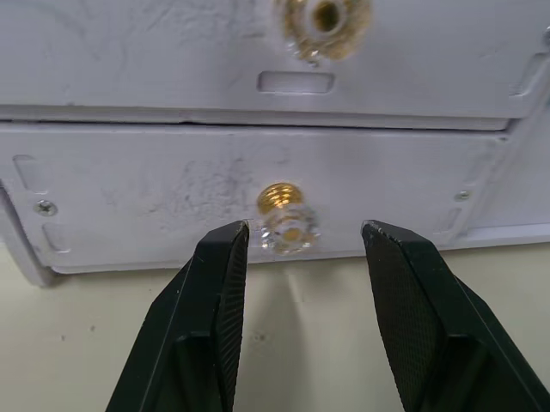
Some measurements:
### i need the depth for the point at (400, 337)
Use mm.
70

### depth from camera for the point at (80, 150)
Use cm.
8.8

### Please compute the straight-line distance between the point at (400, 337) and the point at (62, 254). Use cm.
10.2

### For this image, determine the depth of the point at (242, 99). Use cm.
8.5

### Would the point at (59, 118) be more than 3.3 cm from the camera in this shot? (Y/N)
Y.

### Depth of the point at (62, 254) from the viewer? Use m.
0.108

